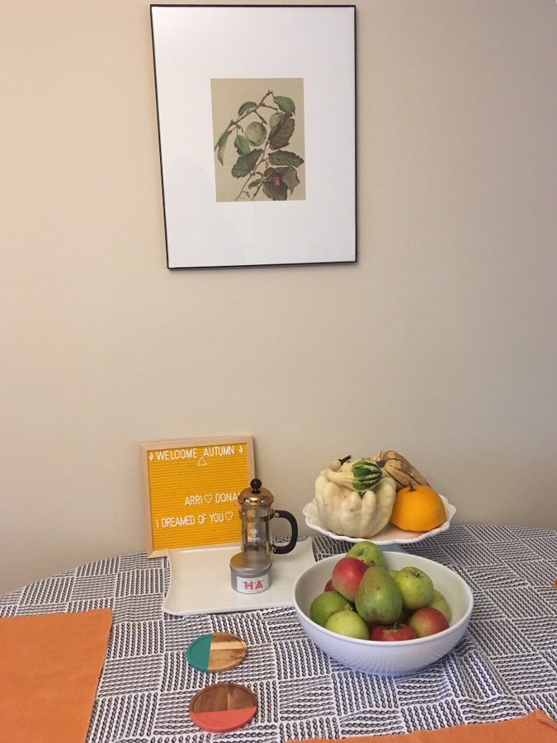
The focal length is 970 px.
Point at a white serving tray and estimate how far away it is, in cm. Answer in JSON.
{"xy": [215, 583], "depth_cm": 178.5}
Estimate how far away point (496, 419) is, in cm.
201.4
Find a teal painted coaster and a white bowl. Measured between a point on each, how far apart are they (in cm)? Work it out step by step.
Teal painted coaster: at (216, 651), depth ~ 156.7 cm
White bowl: at (378, 649), depth ~ 145.3 cm
Gap in the image plane ~ 25.2 cm
Depth gap = 156.7 - 145.3 = 11.4 cm
Distance = sqrt(gap in the image plane**2 + depth gap**2) = sqrt(25.2**2 + 11.4**2) = 27.7 cm
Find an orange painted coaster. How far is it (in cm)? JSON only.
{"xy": [223, 707], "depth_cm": 144.7}
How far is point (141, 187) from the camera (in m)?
1.828
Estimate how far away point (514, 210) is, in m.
1.941
